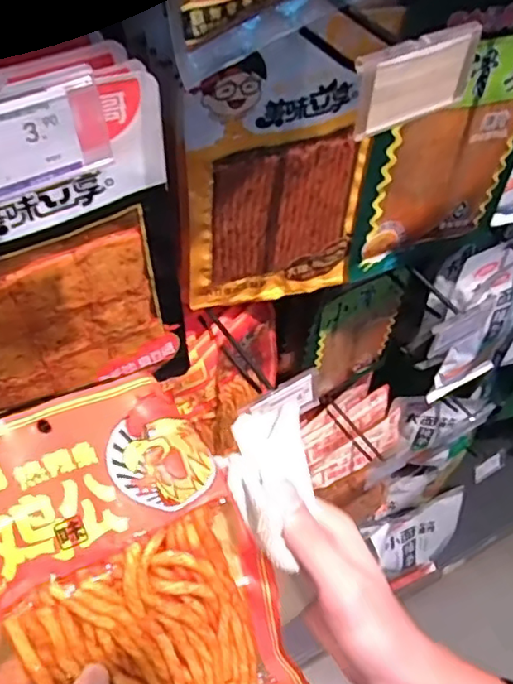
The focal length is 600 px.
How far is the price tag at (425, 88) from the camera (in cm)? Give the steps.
Edges: (354, 138), (480, 24)
Actual size ≈ 9.6 cm
Size in the image = sqrt((480 - 354)^2 + (138 - 24)^2) = 170 px
Depth = focal length * actual size / size in the image = 600 * 9.6 / 170 = 33.9 cm
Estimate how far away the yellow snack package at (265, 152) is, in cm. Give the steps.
Edges: (277, 41), (277, 299)
Actual size ≈ 21.6 cm
Size in the image = 299 - 41 = 258 px
Depth = focal length * actual size / size in the image = 600 * 21.6 / 258 = 50.2 cm
